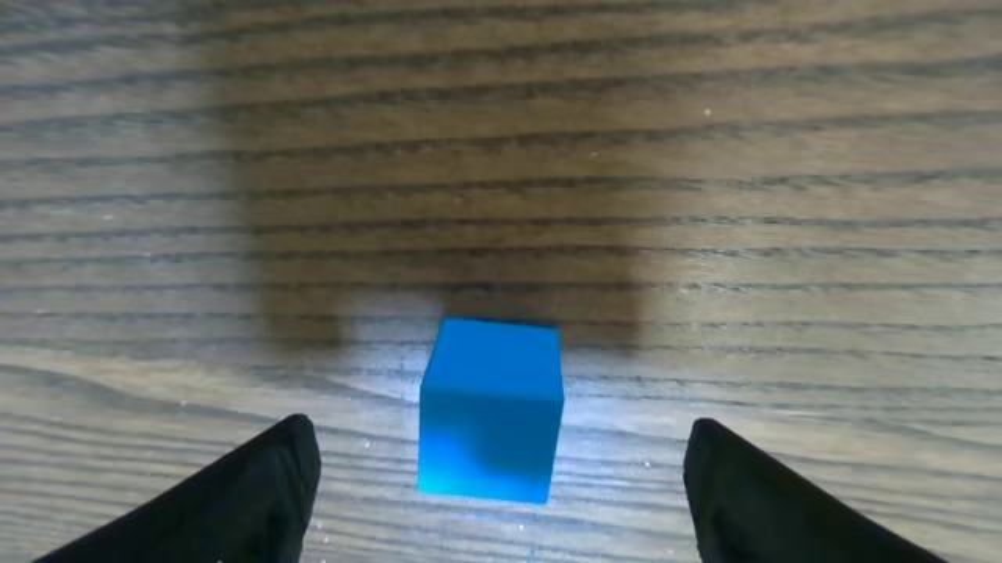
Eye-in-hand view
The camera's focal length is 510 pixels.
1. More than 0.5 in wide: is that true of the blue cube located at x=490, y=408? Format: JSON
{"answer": true}
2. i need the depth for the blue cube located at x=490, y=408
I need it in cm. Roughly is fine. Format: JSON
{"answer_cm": 9}
